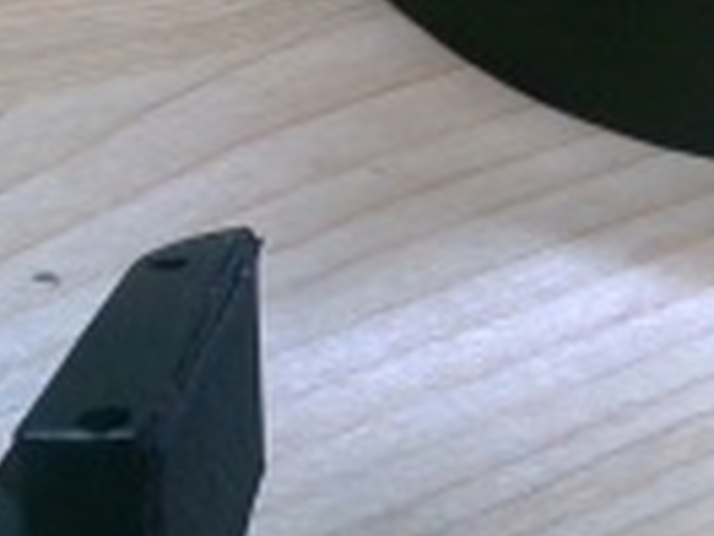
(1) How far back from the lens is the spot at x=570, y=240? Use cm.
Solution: 15.3 cm.
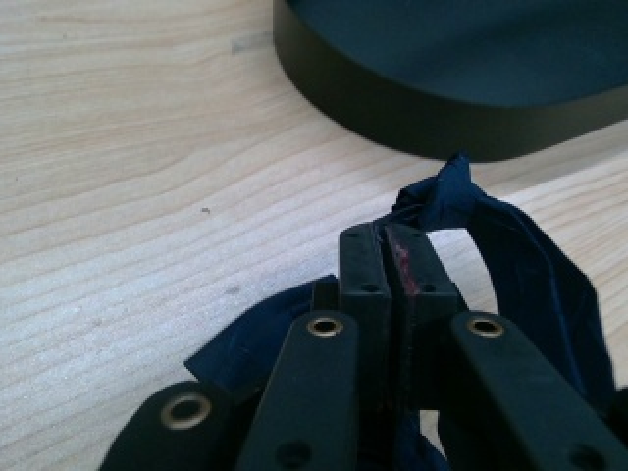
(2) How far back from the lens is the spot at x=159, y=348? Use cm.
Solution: 12.0 cm.
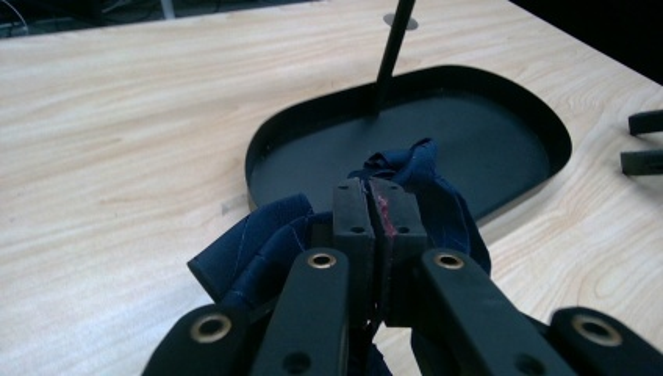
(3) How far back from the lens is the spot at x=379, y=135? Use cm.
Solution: 30.8 cm.
